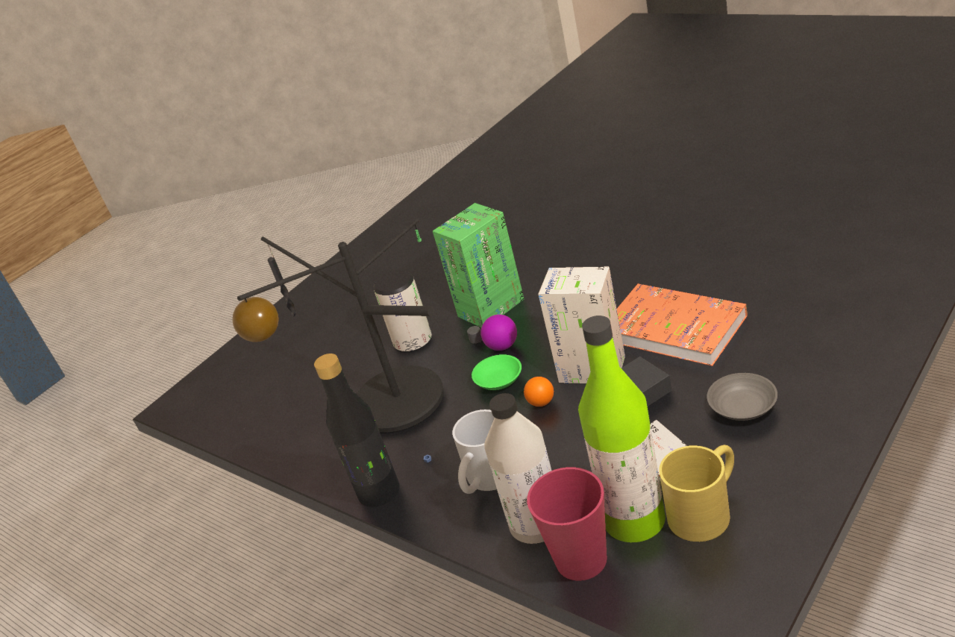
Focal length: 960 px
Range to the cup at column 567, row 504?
1.14 m
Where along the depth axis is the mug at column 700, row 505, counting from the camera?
1.09 m
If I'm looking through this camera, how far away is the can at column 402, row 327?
1.53 m
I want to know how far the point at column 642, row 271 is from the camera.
1.60 m
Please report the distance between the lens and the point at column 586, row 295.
1.30 m
